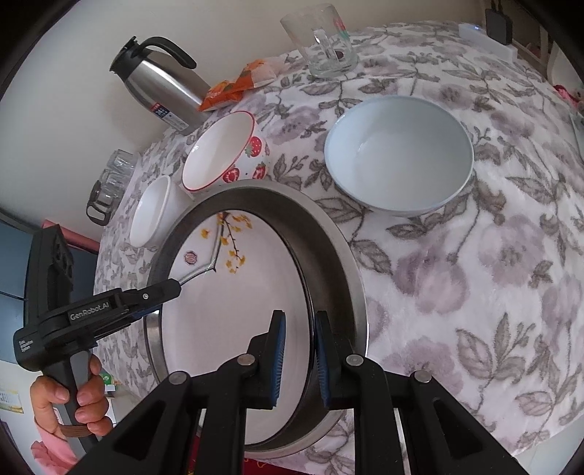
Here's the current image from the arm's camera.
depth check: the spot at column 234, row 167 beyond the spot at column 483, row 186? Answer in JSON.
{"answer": true}
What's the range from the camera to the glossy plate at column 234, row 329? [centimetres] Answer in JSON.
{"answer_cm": 17.7}
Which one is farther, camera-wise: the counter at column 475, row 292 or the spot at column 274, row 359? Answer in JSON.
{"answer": "counter at column 475, row 292"}
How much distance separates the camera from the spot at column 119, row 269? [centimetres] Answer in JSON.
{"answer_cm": 42.6}
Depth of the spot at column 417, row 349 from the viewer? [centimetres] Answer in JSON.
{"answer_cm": 14.3}
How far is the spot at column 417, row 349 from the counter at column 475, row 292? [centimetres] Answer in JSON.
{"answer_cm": 6.4}
